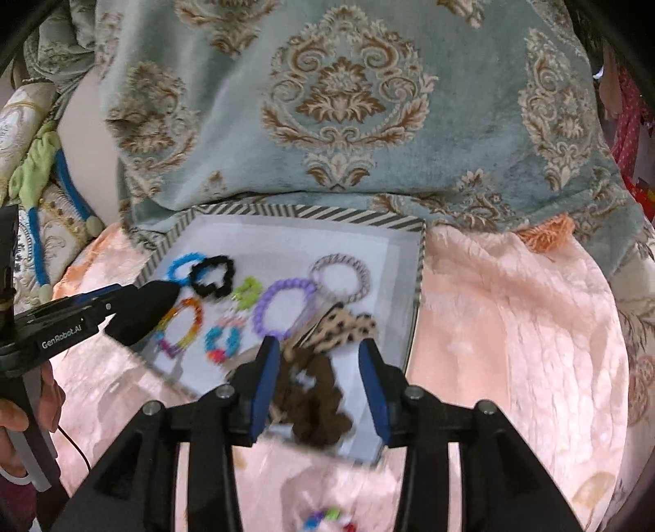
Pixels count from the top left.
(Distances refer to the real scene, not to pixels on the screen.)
Query: distance between point (236, 415) and point (386, 301)?
Result: 18.2 cm.
Query: Of point (472, 354) and point (386, 301), which one is farther from the camera?
Result: Point (386, 301).
Query: For my depth test, please say which of point (495, 292) and point (312, 126) is the farther object.
Result: Point (312, 126).
Query: What margin of depth does point (293, 375) have over point (236, 415)?
Result: 11.1 cm.
